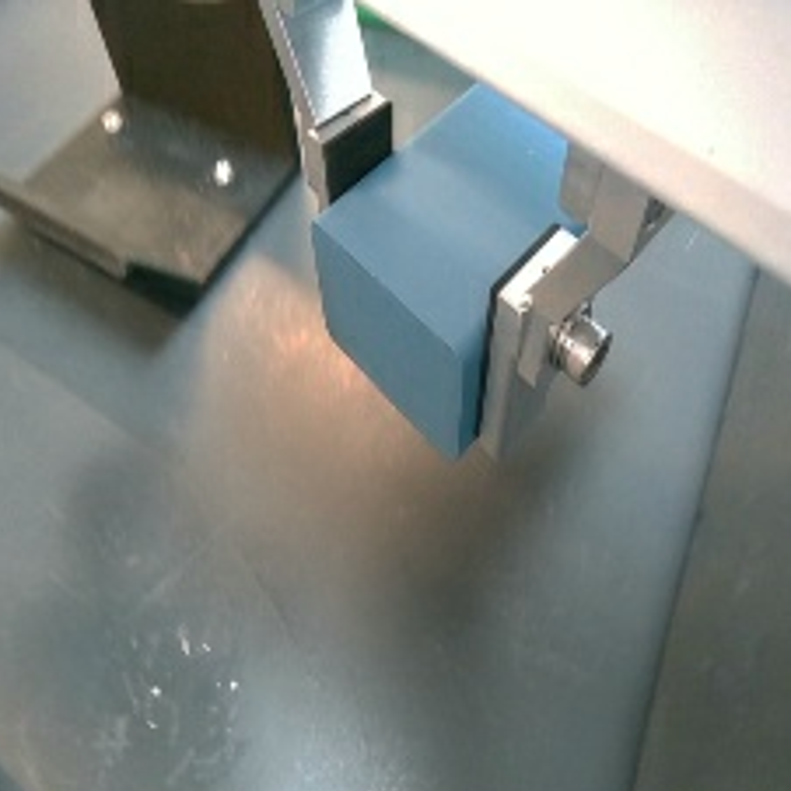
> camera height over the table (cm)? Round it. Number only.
17
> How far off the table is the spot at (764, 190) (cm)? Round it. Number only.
13
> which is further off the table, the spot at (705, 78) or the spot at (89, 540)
spot at (705, 78)
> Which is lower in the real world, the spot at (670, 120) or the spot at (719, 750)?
spot at (719, 750)
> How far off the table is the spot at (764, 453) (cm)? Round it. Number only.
2
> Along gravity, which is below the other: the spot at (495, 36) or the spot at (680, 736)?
spot at (680, 736)
